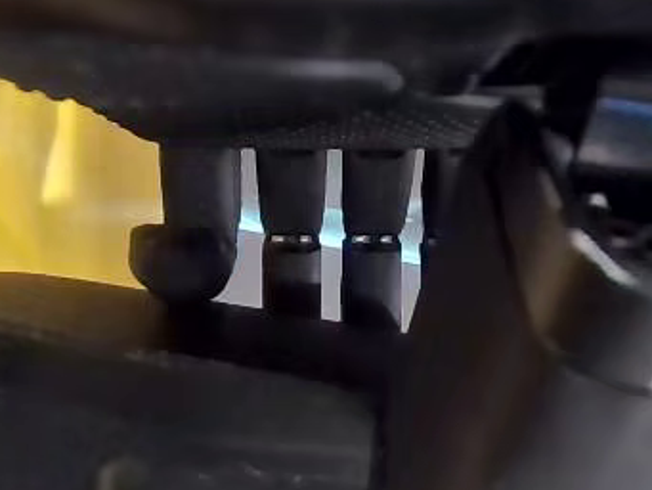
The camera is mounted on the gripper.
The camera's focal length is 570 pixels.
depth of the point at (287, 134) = 3.3 inches
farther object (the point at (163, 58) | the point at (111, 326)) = the point at (111, 326)
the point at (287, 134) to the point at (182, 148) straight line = 1.2 inches
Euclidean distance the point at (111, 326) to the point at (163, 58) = 2.5 inches
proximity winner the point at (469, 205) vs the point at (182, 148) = the point at (469, 205)
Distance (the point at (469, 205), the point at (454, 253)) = 0.2 inches
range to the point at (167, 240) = 4.4 inches
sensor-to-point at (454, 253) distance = 2.6 inches
